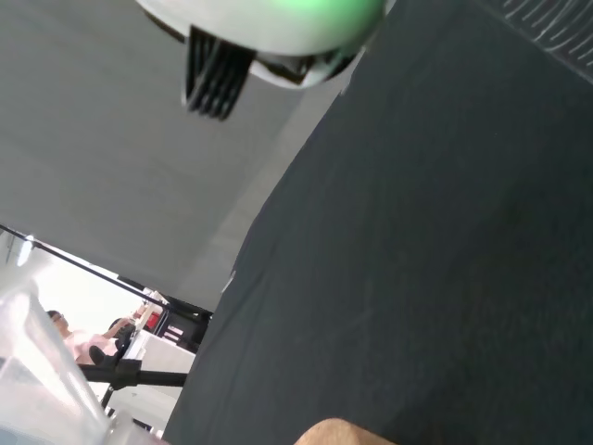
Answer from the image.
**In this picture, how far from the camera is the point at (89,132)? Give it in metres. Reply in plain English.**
The camera is 1.94 m from the point at (89,132).

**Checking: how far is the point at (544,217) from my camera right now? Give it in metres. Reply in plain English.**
I'd say 0.19 m.

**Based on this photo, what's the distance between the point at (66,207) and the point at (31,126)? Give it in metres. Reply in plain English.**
Around 0.36 m.

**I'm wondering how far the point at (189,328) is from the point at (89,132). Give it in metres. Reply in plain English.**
Straight line: 2.07 m.

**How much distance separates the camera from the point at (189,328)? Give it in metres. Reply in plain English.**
Approximately 3.75 m.

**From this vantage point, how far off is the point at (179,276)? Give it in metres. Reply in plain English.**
About 2.40 m.

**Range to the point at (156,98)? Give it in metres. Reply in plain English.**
The depth is 1.81 m.

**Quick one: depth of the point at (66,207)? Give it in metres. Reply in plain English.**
It's about 2.20 m away.

